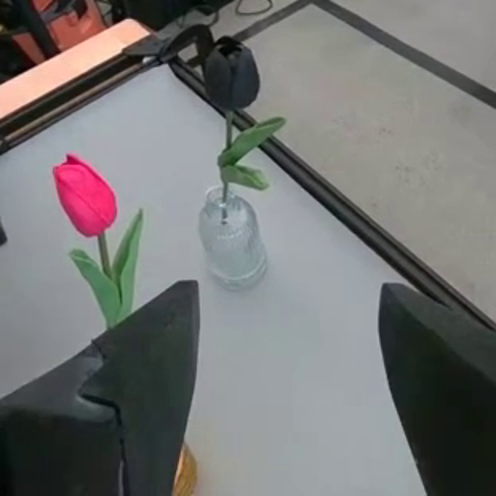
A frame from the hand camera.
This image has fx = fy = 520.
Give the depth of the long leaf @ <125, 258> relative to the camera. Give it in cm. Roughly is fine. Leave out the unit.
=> 31
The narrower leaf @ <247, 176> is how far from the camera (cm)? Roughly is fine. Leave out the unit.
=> 40
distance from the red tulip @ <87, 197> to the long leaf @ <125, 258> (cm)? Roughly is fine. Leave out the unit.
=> 5
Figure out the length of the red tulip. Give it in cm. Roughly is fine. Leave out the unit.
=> 4
